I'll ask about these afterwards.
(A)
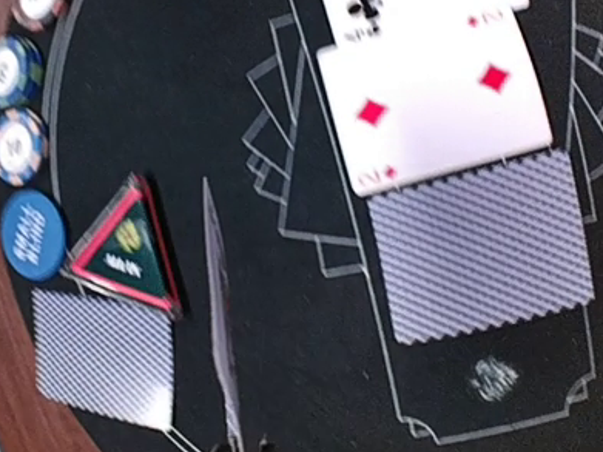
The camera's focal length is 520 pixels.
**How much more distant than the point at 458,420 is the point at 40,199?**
That's about 0.043 metres.

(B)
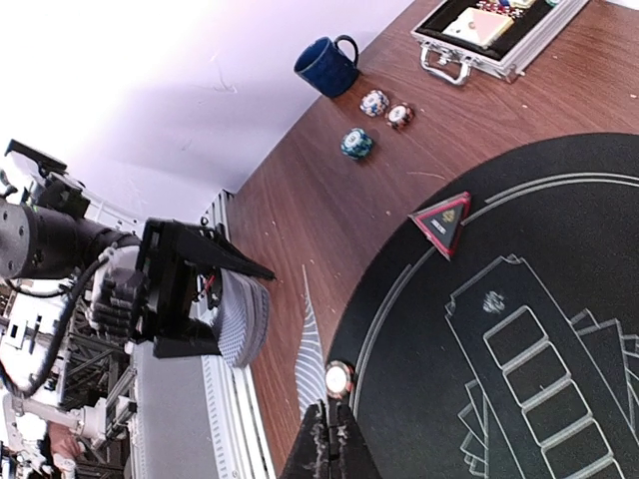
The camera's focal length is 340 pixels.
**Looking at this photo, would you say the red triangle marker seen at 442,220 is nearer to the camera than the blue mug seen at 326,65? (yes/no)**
Yes

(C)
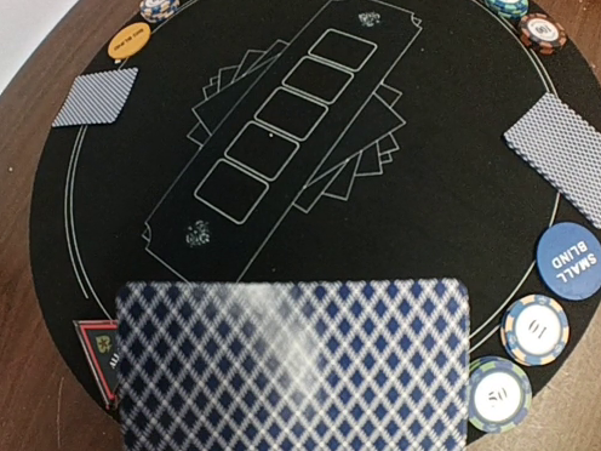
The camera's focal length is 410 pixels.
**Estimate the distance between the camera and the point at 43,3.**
Its depth is about 0.414 metres.

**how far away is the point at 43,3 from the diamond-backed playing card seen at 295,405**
It comes to 0.588 metres.

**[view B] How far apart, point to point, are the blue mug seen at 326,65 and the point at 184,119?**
approx 0.335 metres

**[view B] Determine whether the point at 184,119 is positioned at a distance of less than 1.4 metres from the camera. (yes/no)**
Yes

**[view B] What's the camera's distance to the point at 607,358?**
The depth is 0.173 metres.

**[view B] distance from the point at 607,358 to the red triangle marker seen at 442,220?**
I'd say 0.202 metres.

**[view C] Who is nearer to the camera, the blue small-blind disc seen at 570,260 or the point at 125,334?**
Going with the point at 125,334.

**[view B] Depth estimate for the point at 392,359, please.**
Close to 0.305 metres.

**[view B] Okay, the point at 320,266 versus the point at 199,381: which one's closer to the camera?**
It's the point at 320,266.

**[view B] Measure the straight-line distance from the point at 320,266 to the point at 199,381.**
0.325 metres

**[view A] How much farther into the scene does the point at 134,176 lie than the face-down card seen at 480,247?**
I'd say 0.033 metres.

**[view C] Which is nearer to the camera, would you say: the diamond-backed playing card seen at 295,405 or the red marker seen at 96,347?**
The diamond-backed playing card is nearer the lens.

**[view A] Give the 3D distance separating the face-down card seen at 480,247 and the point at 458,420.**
It comes to 0.075 metres.

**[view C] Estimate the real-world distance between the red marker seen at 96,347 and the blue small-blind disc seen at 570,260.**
They're about 0.311 metres apart.

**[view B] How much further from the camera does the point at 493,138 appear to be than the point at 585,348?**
0.133 metres.

